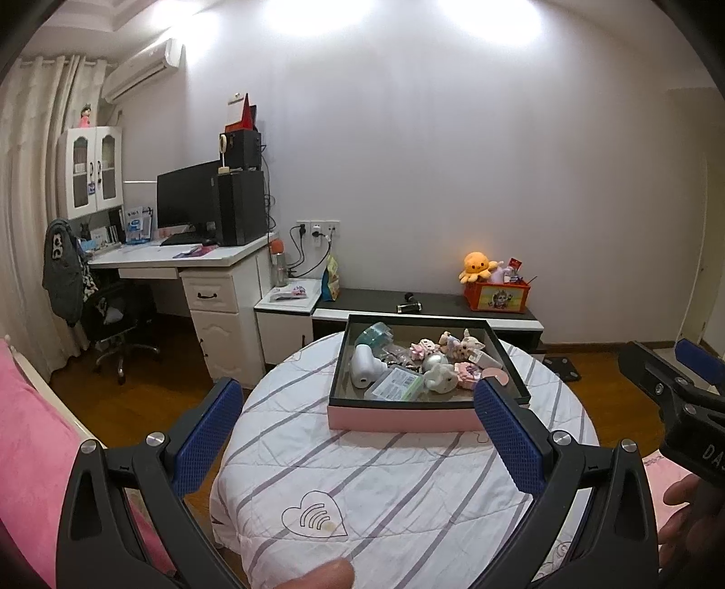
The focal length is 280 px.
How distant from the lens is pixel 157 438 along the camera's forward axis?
0.060 metres

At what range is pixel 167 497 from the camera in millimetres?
41

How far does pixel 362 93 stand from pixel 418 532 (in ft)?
5.490

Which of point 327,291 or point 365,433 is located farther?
point 327,291

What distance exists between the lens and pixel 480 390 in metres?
0.101

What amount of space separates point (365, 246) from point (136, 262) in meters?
1.294

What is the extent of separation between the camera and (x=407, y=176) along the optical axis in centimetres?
136.6

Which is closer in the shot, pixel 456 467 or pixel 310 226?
pixel 456 467

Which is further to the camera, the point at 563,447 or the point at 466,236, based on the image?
the point at 466,236

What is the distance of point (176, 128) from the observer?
1.355m

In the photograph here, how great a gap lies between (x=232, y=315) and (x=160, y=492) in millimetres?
1263

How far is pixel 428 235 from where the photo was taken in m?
1.474

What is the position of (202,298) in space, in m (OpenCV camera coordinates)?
(-0.719, 0.003, 1.168)

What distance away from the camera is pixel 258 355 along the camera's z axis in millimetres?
1397

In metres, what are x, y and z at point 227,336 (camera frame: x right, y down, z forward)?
(-0.624, 0.185, 1.246)

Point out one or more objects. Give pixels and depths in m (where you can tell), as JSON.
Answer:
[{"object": "striped white cloth", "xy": [384, 480], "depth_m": 0.276}, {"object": "clear case", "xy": [394, 383]}, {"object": "low black-topped cabinet", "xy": [431, 312]}, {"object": "office chair", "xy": [118, 326], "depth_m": 1.241}, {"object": "orange toy crate", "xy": [496, 295], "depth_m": 1.326}]

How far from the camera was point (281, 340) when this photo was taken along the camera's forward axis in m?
1.396

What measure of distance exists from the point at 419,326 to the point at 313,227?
3.753 feet
